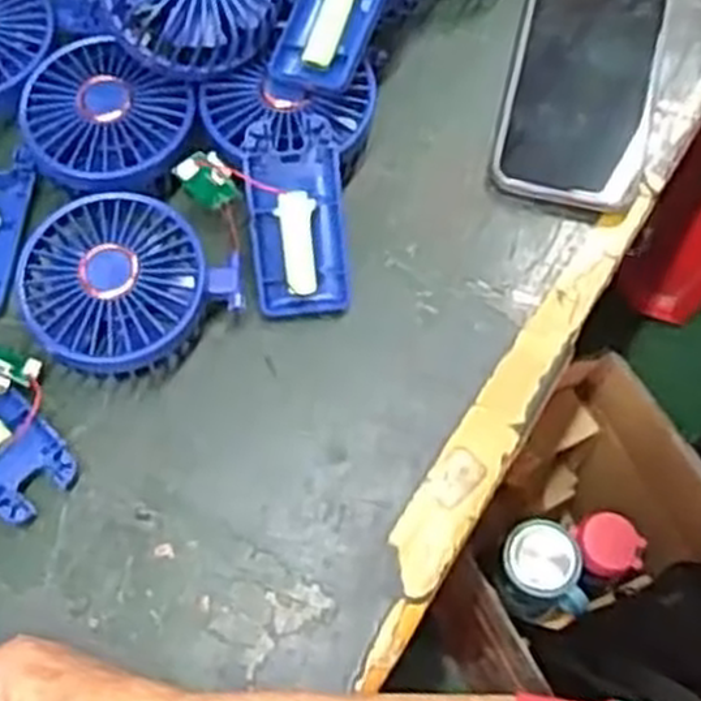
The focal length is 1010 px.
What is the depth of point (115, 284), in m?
0.469
